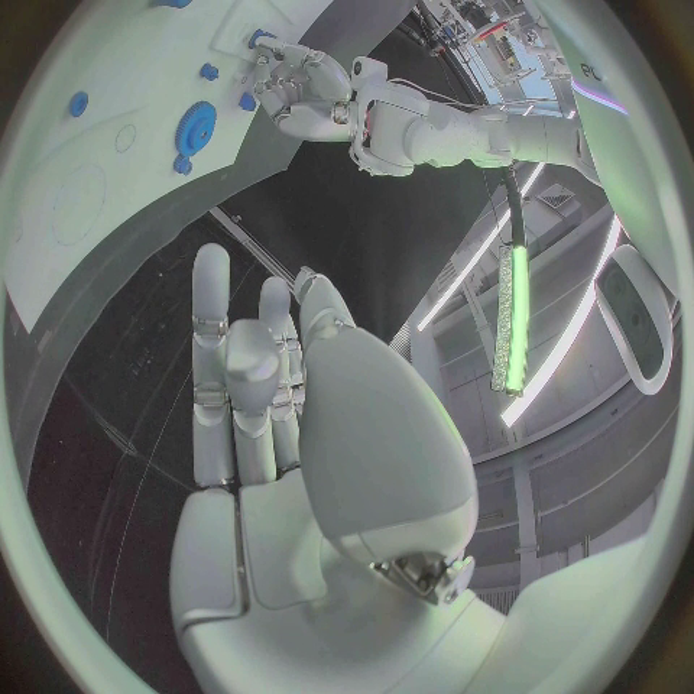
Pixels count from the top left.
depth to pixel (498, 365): 0.46 m
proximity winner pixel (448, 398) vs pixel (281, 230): pixel (281, 230)
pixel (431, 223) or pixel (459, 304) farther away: pixel (459, 304)
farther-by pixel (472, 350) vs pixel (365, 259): 1.30 m
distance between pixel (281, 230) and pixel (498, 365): 1.21 m
